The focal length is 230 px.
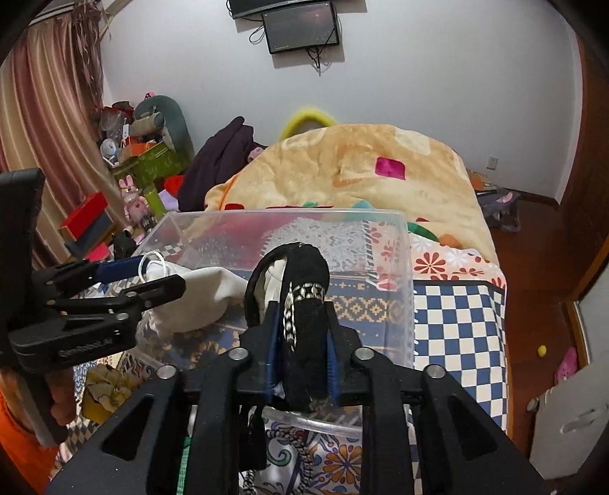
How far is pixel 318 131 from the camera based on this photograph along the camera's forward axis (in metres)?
0.687

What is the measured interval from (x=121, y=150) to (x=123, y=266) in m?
1.578

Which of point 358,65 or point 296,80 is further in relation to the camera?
point 296,80

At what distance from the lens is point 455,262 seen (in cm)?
24.0

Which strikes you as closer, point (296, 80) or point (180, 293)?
point (180, 293)

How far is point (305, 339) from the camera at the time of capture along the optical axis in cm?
9.0

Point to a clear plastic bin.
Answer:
(396,243)

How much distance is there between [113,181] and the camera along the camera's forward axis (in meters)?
1.287

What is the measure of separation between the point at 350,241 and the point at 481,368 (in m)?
0.168

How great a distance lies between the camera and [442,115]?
105.0cm

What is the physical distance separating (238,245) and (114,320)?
16.7 centimetres

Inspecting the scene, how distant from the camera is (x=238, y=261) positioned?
0.869 ft

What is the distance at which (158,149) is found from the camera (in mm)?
1296

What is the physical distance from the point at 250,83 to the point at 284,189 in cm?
105.9

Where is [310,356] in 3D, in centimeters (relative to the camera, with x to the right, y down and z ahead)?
(0.5, 4.1, 8.6)

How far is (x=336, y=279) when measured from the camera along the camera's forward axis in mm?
233

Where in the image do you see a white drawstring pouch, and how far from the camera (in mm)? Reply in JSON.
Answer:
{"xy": [198, 297], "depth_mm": 185}

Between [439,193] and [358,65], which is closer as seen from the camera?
[439,193]

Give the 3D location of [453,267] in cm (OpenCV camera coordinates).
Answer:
(18.7, 1.8, 23.8)
